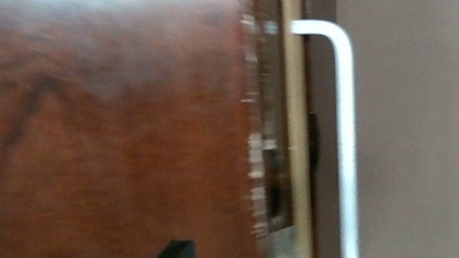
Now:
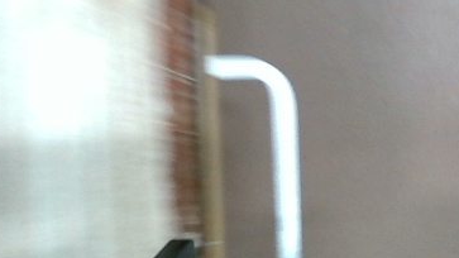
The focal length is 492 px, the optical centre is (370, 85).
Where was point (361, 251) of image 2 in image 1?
out of view
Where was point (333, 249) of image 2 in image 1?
out of view
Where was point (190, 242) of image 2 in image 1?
on the gripper
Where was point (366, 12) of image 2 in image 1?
out of view
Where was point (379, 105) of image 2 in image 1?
out of view
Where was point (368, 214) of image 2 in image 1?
out of view
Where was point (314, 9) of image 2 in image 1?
out of view
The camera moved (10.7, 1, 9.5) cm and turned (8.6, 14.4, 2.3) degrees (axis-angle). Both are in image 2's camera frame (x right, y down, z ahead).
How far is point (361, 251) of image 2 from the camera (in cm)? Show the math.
In image 1: out of view, so can't triangulate
Estimated depth ≈ 33.6 cm
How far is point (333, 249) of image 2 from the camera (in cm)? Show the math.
In image 1: out of view, so can't triangulate
Estimated depth ≈ 33.4 cm
